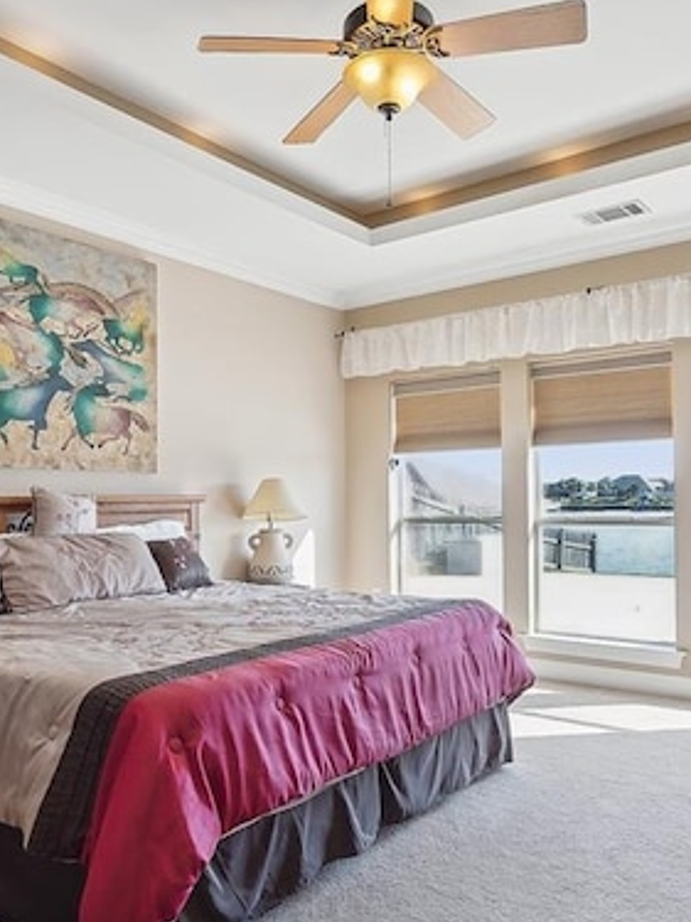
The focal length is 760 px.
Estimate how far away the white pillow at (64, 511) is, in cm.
388.7
